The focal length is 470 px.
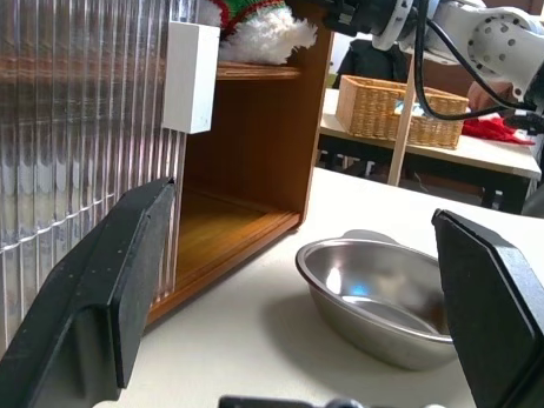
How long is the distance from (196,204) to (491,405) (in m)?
0.439

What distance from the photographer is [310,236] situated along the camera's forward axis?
50.7 centimetres

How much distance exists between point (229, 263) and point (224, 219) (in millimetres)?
86

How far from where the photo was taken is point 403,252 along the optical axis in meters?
0.389

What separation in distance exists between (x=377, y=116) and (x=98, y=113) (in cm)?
91.1

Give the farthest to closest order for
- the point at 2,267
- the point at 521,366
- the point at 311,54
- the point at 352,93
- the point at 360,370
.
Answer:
the point at 352,93 > the point at 311,54 > the point at 360,370 > the point at 2,267 > the point at 521,366

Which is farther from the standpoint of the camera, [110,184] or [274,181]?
[274,181]

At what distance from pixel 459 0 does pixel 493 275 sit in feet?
1.120

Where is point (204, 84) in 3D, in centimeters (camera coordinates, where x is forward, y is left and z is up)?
(25.6, 3.8, 6.7)

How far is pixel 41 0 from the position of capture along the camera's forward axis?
180 mm

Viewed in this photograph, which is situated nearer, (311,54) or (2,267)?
(2,267)

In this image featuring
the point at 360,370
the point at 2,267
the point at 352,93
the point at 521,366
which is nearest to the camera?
the point at 521,366

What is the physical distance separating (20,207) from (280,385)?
184 millimetres

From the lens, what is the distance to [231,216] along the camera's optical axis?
477mm

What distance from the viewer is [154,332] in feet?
1.060

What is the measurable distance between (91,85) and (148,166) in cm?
6.4

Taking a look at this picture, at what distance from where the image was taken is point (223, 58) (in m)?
0.387

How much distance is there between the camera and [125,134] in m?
0.243

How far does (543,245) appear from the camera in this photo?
1.991 feet

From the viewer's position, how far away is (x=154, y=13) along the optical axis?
0.777 feet

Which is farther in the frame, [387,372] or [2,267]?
[387,372]

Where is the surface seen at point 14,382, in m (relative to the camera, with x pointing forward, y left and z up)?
(0.063, 0.034, -0.024)

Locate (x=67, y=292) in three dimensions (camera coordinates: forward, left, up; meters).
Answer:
(0.070, 0.030, -0.013)
